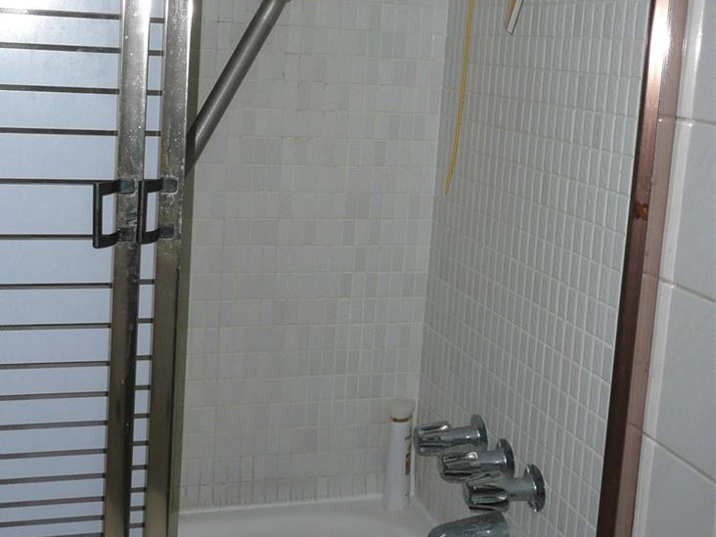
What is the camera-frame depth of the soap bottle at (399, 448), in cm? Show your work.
Edge pixels: (401, 400), (396, 510)
Physical size parallel to the image plane ~ 22.2 cm
Apparent size = sqrt((401 - 396)**2 + (510 - 400)**2) = 110 px
Focal length ~ 950 px
Distance from the camera = focal length * physical size / apparent size = 950 * 22.2 / 110 = 191.7 cm
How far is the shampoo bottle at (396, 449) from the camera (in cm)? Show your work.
Edge pixels: (403, 401), (395, 510)
Physical size parallel to the image plane ~ 22.2 cm
Apparent size = sqrt((403 - 395)**2 + (510 - 401)**2) = 109 px
Distance from the camera = focal length * physical size / apparent size = 950 * 22.2 / 109 = 193.5 cm
